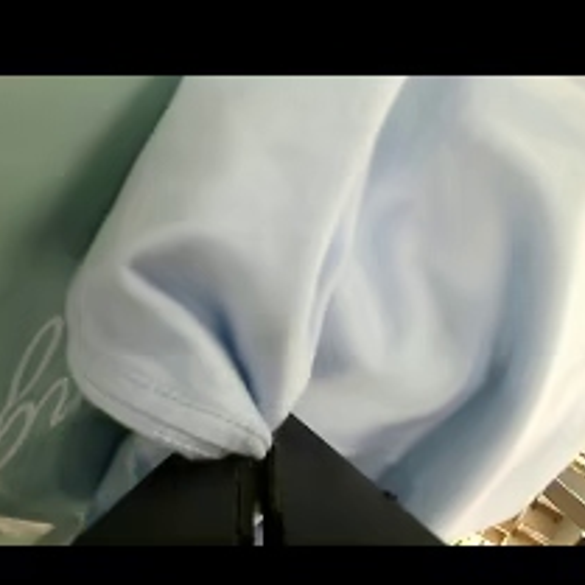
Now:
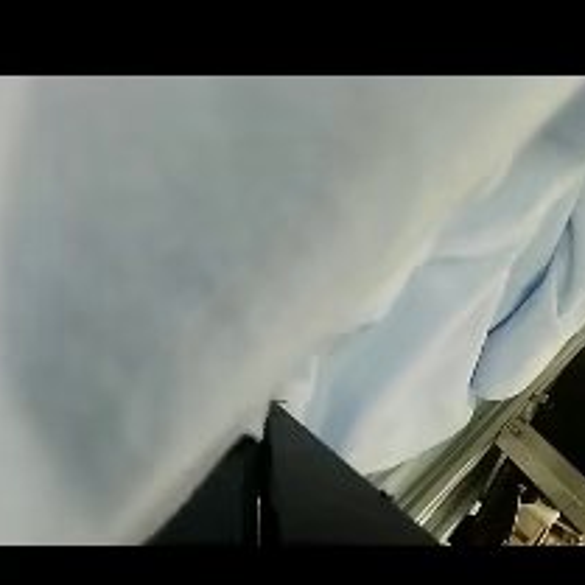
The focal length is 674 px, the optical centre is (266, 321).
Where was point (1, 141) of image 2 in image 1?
out of view
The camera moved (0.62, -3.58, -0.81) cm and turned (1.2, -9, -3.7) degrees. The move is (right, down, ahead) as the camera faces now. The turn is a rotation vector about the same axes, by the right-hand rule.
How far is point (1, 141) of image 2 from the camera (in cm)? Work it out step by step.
Match in image 1: out of view, so can't triangulate
Estimated depth ≈ 9.9 cm
